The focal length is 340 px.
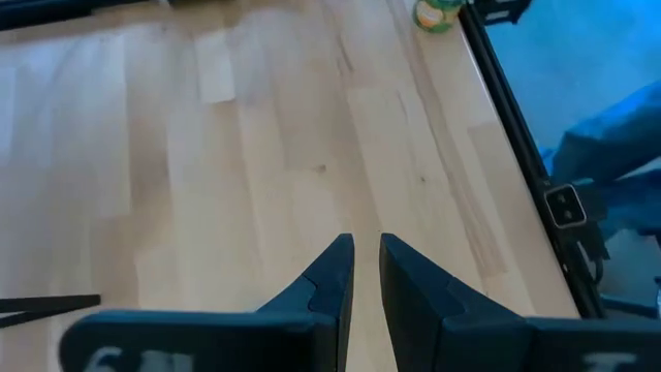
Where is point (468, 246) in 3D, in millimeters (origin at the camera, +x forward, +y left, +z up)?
(385, -156, -66)

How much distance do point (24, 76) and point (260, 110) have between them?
0.33 metres

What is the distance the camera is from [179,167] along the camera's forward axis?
41.0cm

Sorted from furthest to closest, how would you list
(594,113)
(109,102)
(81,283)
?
(594,113) > (109,102) > (81,283)

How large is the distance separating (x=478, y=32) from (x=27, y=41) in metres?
0.63

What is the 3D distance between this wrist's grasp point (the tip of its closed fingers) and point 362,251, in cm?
27.9

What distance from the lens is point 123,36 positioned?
1.526 ft

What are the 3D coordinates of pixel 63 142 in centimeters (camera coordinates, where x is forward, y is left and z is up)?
(41.8, 34.2, 6.0)

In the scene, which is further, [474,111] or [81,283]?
[474,111]

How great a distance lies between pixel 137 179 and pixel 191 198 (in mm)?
73

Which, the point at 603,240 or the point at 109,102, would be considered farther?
the point at 109,102

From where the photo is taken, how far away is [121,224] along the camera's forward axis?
38.9 centimetres

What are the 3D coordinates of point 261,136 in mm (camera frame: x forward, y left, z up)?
(422, 91, 67)

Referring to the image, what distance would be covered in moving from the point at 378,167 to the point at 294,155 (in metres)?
0.10

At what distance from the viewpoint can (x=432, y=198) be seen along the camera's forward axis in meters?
0.40

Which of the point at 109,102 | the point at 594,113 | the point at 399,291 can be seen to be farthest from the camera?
the point at 594,113

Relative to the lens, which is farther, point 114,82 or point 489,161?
point 114,82

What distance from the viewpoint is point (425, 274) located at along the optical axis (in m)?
0.07

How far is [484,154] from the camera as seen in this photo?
41.9 centimetres

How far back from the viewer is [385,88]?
1.458 ft

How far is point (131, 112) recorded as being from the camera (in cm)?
43.1

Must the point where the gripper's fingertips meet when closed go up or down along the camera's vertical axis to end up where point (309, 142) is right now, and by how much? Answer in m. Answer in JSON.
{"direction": "up", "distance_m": 0.079}

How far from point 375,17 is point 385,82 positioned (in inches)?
4.31

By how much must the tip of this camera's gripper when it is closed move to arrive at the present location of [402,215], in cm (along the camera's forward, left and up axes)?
(28.6, -7.1, -1.1)

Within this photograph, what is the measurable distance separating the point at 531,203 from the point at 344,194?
227 mm

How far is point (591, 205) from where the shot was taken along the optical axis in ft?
1.13

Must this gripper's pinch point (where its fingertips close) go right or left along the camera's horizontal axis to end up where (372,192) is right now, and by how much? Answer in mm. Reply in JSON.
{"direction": "right", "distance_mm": 36}
